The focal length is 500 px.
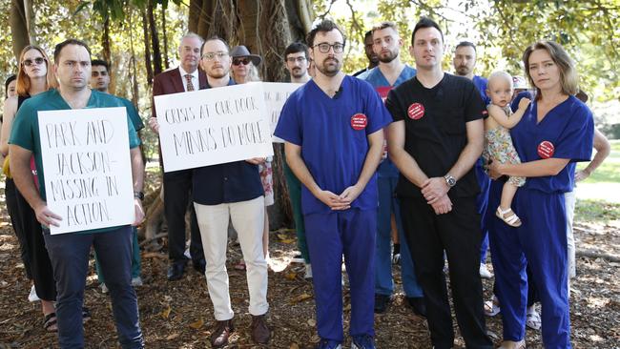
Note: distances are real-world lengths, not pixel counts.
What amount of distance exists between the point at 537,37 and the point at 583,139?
218 inches

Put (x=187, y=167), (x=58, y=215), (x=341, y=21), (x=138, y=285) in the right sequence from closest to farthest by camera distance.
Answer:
1. (x=58, y=215)
2. (x=187, y=167)
3. (x=138, y=285)
4. (x=341, y=21)

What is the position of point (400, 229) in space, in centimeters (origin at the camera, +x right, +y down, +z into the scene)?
(73, 44, 400)

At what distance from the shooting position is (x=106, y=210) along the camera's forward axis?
300 cm

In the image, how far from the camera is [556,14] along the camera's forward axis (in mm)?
7160

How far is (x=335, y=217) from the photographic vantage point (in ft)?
10.5

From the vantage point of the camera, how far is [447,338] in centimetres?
329

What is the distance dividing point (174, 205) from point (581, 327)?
3.54 m

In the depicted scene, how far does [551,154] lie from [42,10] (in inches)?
419

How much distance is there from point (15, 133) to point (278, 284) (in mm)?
2597

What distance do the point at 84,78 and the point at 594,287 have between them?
4.60m

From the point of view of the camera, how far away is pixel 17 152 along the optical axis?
2854 millimetres

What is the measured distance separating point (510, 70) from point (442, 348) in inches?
260

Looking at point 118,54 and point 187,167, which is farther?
point 118,54

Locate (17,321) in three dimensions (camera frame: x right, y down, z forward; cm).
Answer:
(-245, 123, 417)

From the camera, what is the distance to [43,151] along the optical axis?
2859 millimetres

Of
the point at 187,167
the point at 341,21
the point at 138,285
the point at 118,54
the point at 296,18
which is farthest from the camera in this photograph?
the point at 118,54

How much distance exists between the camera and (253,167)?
362 centimetres

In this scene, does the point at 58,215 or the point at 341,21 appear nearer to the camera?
the point at 58,215

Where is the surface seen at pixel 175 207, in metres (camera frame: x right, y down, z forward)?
(-1.25, 0.31, 4.63)

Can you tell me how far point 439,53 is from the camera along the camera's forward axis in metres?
3.15

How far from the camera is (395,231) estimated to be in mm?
5215

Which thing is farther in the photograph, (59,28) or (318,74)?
(59,28)
